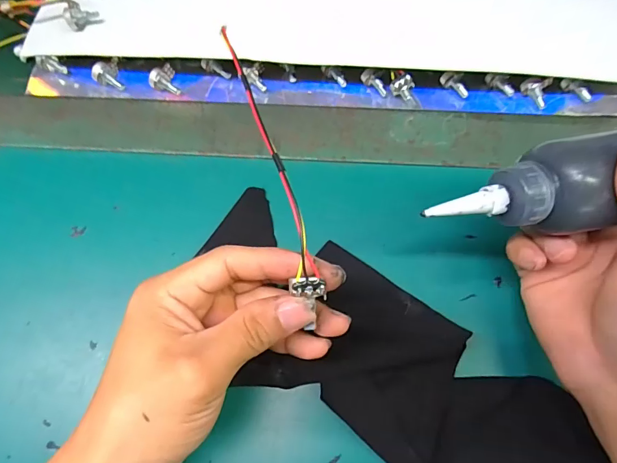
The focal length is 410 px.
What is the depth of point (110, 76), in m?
0.334
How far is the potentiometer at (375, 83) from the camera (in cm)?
33.1
